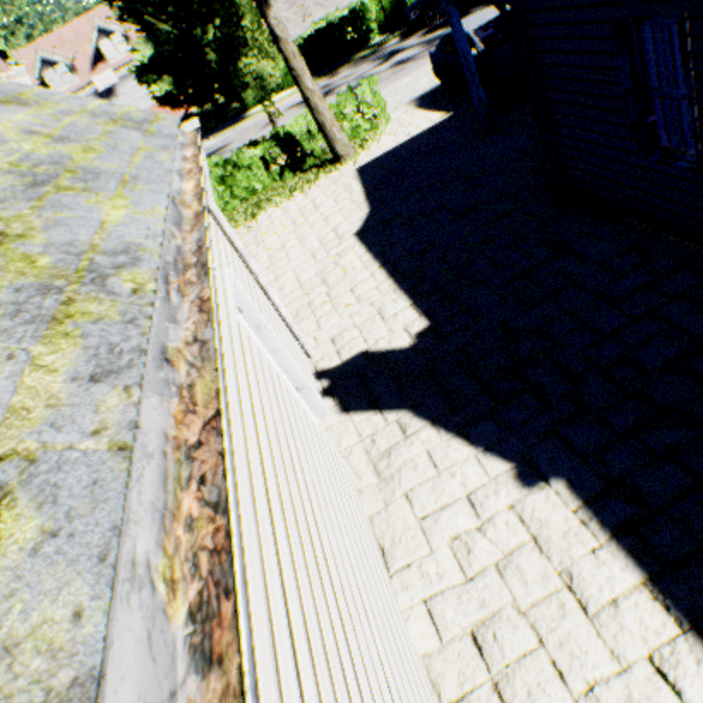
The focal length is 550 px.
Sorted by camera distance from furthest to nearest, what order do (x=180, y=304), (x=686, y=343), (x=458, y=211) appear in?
(x=458, y=211)
(x=686, y=343)
(x=180, y=304)

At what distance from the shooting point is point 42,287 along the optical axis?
2.10 meters

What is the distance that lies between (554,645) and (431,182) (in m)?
9.37

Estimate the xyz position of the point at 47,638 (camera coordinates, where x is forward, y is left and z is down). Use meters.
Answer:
(0.94, 0.49, 0.47)

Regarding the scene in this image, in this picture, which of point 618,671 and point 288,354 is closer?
point 618,671

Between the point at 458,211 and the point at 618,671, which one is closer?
the point at 618,671

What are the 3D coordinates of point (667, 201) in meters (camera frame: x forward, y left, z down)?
(6.20, -3.77, -1.79)

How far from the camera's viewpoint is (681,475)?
13.8ft

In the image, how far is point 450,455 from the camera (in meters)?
5.55

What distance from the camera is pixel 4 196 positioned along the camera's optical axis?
2958mm

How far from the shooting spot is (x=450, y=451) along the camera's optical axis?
5.58 m

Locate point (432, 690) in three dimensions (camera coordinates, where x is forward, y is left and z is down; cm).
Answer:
(397, -61, 246)

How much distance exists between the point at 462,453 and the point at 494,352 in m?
1.49

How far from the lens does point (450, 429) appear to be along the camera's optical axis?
5814 mm

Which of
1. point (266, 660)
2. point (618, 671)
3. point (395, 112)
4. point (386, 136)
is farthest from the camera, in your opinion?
point (395, 112)

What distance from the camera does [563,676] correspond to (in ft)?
11.9

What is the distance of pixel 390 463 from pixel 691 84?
4.77 metres

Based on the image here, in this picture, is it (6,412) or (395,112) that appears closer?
(6,412)

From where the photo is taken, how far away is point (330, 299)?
9.39m

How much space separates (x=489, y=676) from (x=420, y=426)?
2.67 m

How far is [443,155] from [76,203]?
410 inches

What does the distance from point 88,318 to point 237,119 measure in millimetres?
31233

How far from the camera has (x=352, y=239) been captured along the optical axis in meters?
10.9
